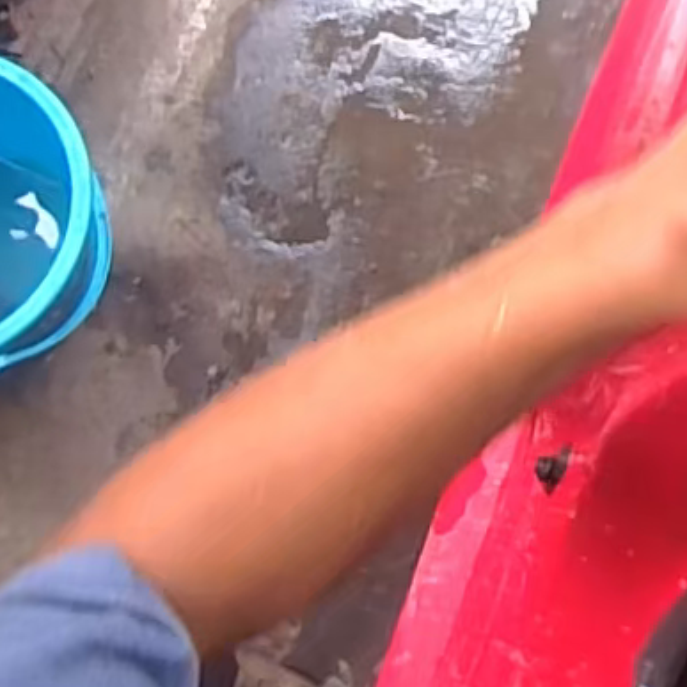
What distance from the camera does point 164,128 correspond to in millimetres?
1347

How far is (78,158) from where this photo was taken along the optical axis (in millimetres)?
1033

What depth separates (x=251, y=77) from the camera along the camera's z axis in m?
1.347

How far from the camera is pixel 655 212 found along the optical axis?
10.74 inches

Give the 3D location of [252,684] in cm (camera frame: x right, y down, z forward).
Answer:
(-10.2, 36.3, 121.5)

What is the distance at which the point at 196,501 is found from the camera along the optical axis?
1.044 feet

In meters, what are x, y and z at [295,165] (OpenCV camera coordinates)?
(-0.065, -0.238, 1.341)

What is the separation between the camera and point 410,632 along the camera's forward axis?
770 millimetres

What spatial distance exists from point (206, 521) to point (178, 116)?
3.633 feet

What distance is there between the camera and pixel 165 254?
1332 mm

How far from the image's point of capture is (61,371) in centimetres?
131.0

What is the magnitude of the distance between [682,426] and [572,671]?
0.168m

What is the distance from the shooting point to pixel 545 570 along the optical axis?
2.230 feet

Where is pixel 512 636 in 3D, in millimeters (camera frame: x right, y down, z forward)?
(107, 182, 714)

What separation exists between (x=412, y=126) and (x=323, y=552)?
1098 millimetres
